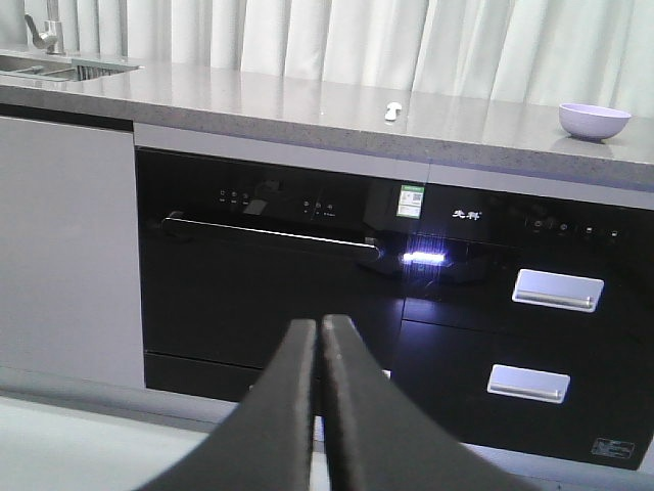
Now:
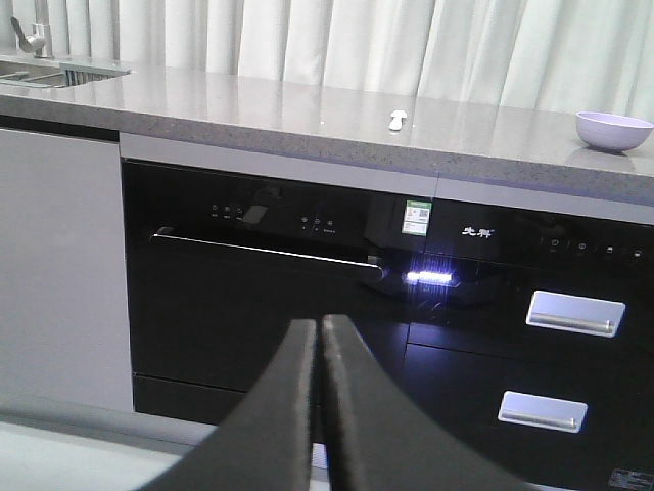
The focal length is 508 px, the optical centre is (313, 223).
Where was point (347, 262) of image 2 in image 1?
[346, 242]
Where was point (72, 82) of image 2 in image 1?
[82, 77]
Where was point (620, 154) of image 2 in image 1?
[600, 143]
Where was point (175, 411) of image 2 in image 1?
[184, 387]
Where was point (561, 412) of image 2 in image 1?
[546, 384]
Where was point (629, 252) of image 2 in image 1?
[607, 232]
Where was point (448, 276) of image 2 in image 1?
[440, 256]
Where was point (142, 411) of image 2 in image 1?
[153, 387]
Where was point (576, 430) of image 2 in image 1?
[560, 400]
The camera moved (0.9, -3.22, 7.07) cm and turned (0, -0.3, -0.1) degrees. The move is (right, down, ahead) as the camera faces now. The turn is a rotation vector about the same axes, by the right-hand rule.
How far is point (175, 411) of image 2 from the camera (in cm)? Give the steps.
Same point in image 1: (184, 387)
Lens distortion: small
Corrected for the turn = (184, 387) rotated by (0, 0.3, 0.1) degrees = (187, 387)
Disparity in y = 387 − 411 = -24 px
Pixels from centre = 387 − 223 = 164 px
Depth = (focal length × move down − pixels from centre × move ahead) / disparity = (508 × (-3.22) − 164 × 7.07) / (-24) = (-1635.76 − 1159.48) / (-24) = -2795.24 / (-24) = 116.5 cm
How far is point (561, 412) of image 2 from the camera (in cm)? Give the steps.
Same point in image 1: (546, 384)
Lens distortion: small
Corrected for the turn = (546, 384) rotated by (0, 0.3, 0.1) degrees = (549, 385)
Disparity in y = 385 − 412 = -27 px
Pixels from centre = 385 − 223 = 162 px
Depth = (focal length × move down − pixels from centre × move ahead) / disparity = (508 × (-3.22) − 162 × 7.07) / (-27) = (-1635.76 − 1145.34) / (-27) = -2781.1 / (-27) = 103.0 cm
